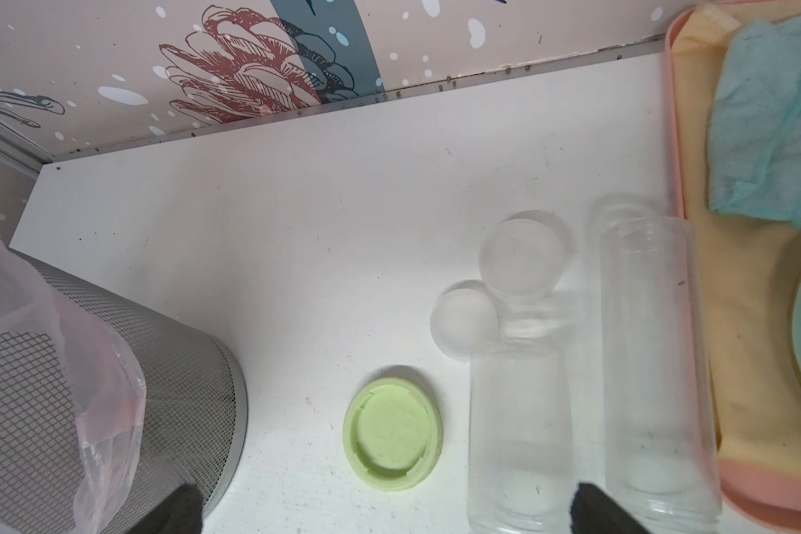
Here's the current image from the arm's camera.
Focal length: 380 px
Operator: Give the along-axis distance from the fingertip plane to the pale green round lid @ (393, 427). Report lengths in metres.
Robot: 0.163
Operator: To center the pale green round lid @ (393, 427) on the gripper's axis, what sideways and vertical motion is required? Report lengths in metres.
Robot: right: 0.006, down: 0.141
